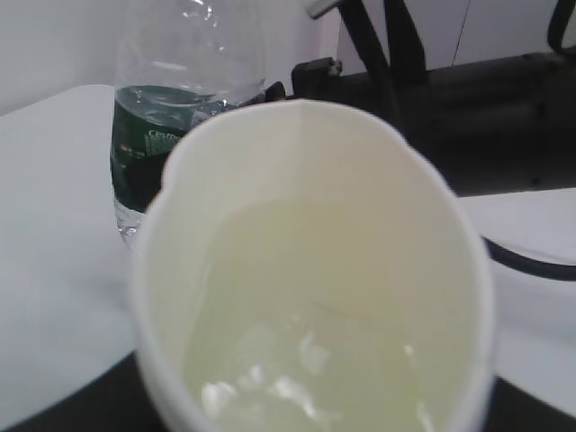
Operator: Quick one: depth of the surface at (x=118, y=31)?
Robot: 56.2 cm from the camera.
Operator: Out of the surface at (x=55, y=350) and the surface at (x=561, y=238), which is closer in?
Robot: The surface at (x=55, y=350) is closer.
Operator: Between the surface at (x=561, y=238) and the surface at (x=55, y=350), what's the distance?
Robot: They're about 34.5 cm apart.
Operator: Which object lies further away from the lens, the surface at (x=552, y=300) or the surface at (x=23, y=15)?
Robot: It would be the surface at (x=23, y=15).
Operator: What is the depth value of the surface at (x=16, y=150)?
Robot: The camera is 39.0 cm from the surface at (x=16, y=150).
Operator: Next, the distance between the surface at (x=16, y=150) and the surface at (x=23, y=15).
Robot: approx 14.3 cm
